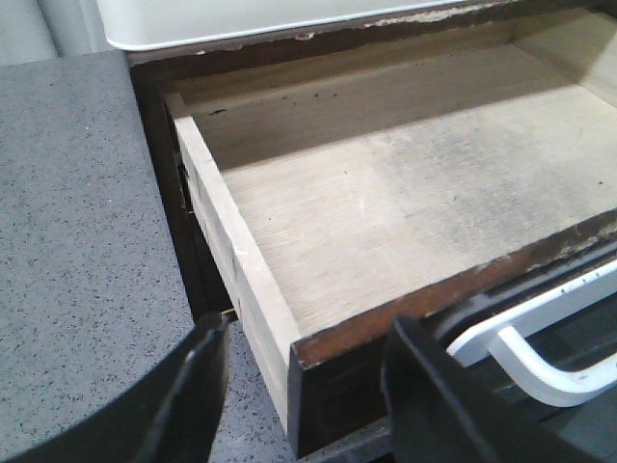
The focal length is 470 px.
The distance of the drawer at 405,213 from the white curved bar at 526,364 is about 15cm.
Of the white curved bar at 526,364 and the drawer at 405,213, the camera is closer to the white curved bar.
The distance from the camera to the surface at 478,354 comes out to 15cm.
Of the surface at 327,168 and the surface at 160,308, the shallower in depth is the surface at 327,168.
